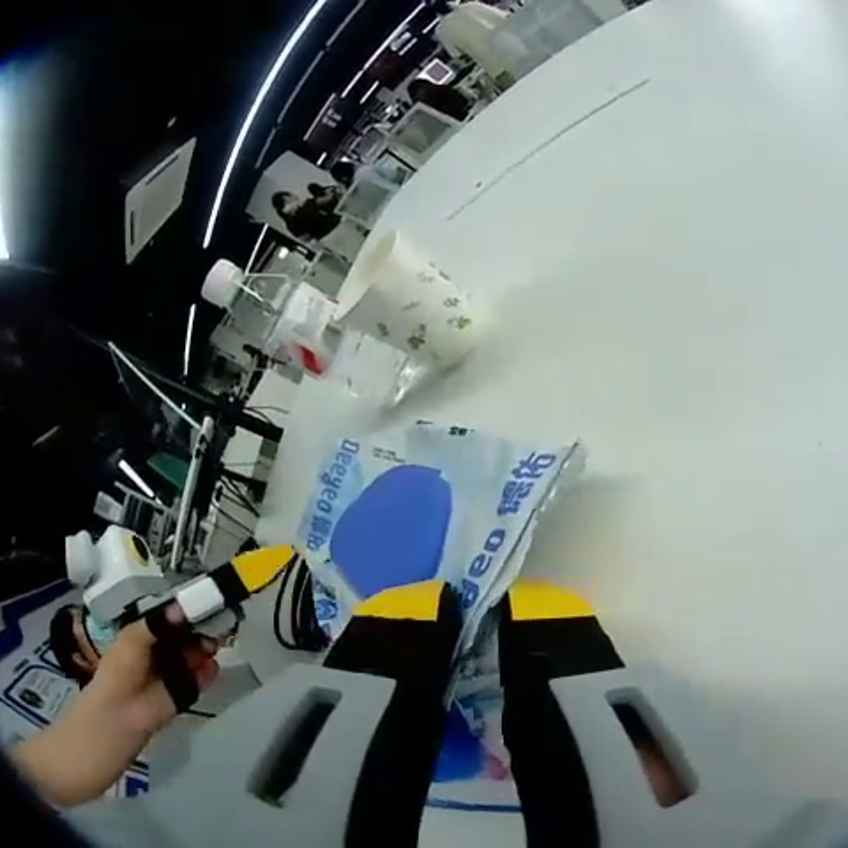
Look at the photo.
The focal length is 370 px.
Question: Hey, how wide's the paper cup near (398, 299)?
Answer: 2.1 in

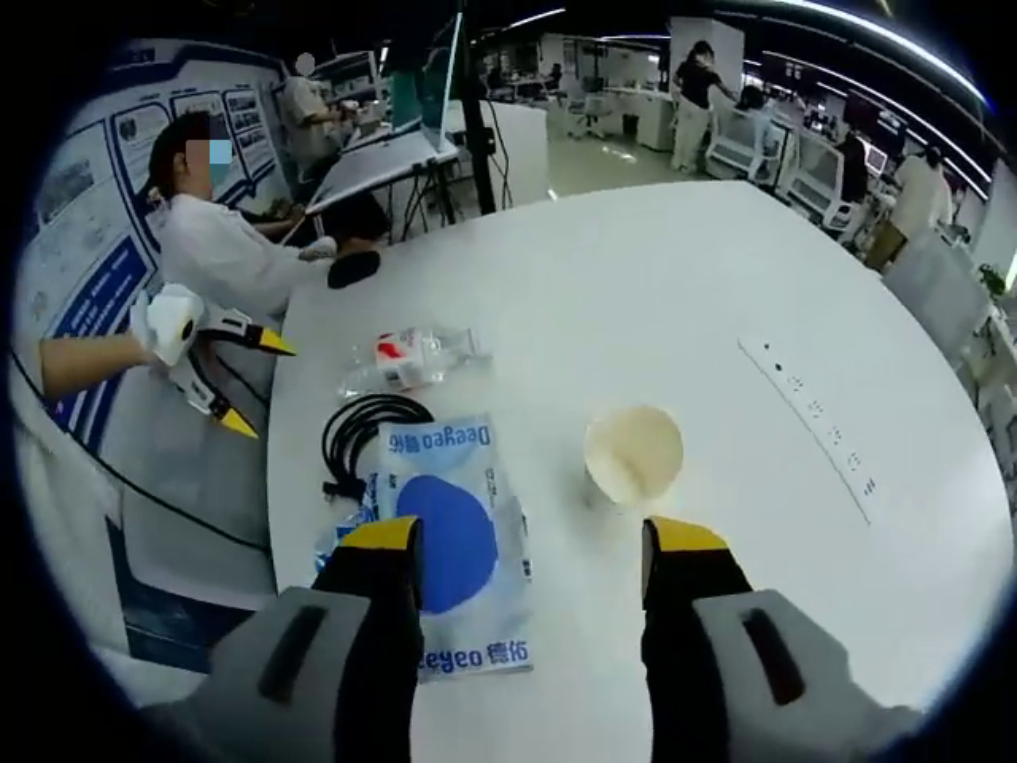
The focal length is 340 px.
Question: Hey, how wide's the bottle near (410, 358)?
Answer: 2.3 in

